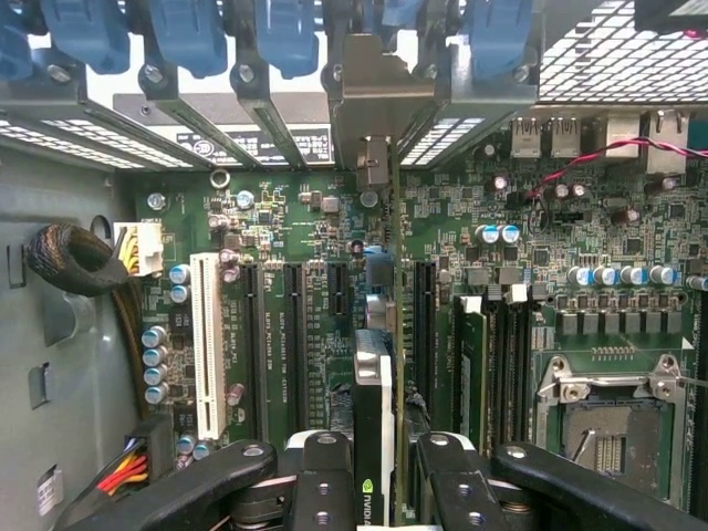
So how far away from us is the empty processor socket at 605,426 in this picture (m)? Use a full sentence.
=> The picture puts the empty processor socket at 605,426 at a depth of 0.217 m.
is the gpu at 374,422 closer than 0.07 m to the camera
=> no
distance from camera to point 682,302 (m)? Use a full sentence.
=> The distance from the camera to point 682,302 is 0.213 m.
